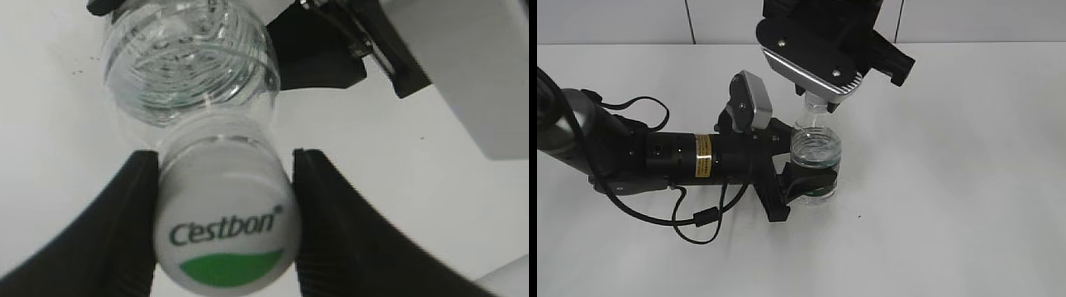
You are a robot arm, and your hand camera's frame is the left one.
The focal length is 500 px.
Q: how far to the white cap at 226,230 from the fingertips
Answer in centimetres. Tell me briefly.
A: Distance is 2 cm.
